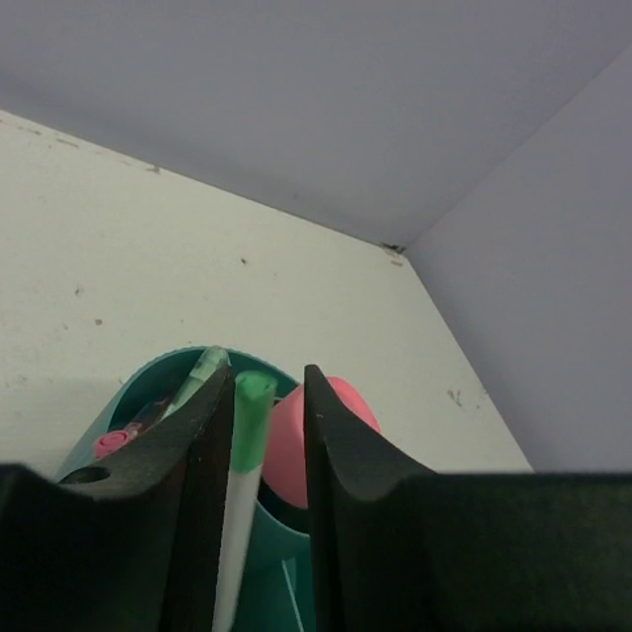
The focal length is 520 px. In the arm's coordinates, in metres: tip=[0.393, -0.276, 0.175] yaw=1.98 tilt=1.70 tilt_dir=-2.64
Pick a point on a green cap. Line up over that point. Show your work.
Green cap: at (253, 385)
Spot straight below the gripper: (262, 406)
Offset right in the picture ~ -0.004 m
Offset up in the picture ~ 0.005 m
Picture right, in the arm's axes = (cos(yaw), sin(yaw)) = (cos(1.98), sin(1.98)) = (-0.398, 0.917)
Picture up, in the arm's axes = (-sin(yaw), cos(yaw)) = (-0.917, -0.398)
Move = offset right * picture right + offset up * picture up = -0.004 * (-0.398, 0.917) + 0.005 * (-0.917, -0.398) = (-0.003, -0.006) m
New position = tip + move = (0.393, -0.276) + (-0.003, -0.006) = (0.390, -0.282) m
Length of the move = sqrt((-0.003)**2 + (-0.006)**2) = 0.007 m
Lined up to begin with (within 0.02 m)? 0.007 < 0.02, so yes
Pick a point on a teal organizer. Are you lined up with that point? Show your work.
Teal organizer: at (277, 589)
Spot straight below the gripper: (262, 406)
Offset right in the picture ~ 0.060 m
Offset up in the picture ~ -0.010 m
Picture right, in the arm's axes = (cos(yaw), sin(yaw)) = (cos(1.98), sin(1.98)) = (-0.398, 0.917)
Picture up, in the arm's axes = (-sin(yaw), cos(yaw)) = (-0.917, -0.398)
Move = offset right * picture right + offset up * picture up = 0.060 * (-0.398, 0.917) + (-0.010) * (-0.917, -0.398) = (-0.015, 0.059) m
New position = tip + move = (0.393, -0.276) + (-0.015, 0.059) = (0.378, -0.217) m
Length of the move = sqrt((-0.015)**2 + 0.059**2) = 0.061 m
Lined up (within 0.02 m)? 0.061 >= 0.02, so no
